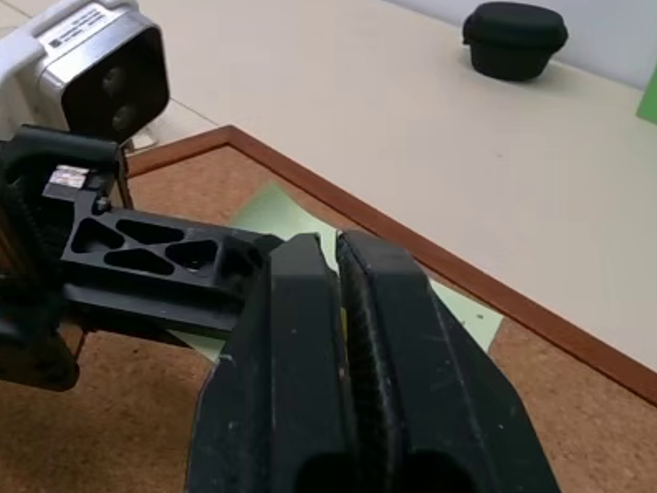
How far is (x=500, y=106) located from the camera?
1.743ft

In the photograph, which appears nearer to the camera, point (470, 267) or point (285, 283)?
point (285, 283)

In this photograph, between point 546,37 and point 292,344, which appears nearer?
point 292,344

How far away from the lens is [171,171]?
0.356 m

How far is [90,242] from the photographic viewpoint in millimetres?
150

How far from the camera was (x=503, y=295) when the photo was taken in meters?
0.310

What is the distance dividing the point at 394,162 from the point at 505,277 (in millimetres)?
118

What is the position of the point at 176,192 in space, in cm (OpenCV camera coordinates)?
(-8.1, -2.9, 33.9)

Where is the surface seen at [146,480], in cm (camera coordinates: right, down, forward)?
(-5.6, 7.2, 20.2)

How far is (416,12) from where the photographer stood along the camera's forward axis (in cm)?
74.1

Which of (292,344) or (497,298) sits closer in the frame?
(292,344)

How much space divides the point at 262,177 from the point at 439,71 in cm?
27.6

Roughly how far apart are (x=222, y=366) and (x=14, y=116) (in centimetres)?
12.4

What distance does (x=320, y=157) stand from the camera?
41.6 centimetres

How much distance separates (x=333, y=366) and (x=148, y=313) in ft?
0.293

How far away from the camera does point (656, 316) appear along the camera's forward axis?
33.5cm

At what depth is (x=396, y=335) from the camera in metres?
0.071

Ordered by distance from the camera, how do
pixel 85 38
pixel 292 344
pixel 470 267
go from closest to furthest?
1. pixel 292 344
2. pixel 85 38
3. pixel 470 267

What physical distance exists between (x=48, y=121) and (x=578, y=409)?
0.710ft

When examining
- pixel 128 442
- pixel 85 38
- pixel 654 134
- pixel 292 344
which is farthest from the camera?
pixel 654 134

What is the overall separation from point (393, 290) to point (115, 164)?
9.9cm

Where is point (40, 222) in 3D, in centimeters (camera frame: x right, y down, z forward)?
(-6.9, -0.6, 15.0)

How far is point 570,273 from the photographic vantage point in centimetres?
35.2
